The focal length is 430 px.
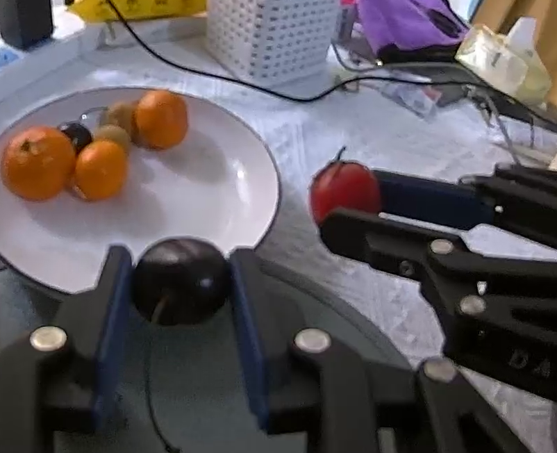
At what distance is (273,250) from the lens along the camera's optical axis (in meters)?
0.255

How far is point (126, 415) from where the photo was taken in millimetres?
172

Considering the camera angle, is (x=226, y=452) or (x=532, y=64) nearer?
(x=226, y=452)

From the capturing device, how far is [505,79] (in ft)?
1.277

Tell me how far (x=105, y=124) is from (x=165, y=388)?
0.178 m

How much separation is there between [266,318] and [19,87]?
32.0cm

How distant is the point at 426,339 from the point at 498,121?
0.848 feet

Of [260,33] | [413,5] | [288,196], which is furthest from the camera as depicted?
[413,5]

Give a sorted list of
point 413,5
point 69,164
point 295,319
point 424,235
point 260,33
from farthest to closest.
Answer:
point 413,5 → point 260,33 → point 69,164 → point 424,235 → point 295,319

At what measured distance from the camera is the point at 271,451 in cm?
17.9

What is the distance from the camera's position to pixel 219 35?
0.361 m

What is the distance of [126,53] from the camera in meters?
0.359

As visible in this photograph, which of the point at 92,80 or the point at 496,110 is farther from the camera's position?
the point at 496,110

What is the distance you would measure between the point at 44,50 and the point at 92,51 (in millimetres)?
59

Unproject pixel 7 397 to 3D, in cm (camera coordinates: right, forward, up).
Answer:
(-4.4, 5.8, -3.2)

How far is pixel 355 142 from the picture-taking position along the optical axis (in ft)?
1.110

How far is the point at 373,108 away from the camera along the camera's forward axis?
1.231ft

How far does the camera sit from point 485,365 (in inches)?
3.73

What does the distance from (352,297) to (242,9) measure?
24.0 centimetres

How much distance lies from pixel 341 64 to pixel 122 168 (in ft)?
0.865

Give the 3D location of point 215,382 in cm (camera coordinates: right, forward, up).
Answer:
(-2.7, 19.5, -7.6)

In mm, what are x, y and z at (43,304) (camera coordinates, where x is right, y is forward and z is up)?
(-117, 193, -44)

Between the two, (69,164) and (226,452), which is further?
(69,164)
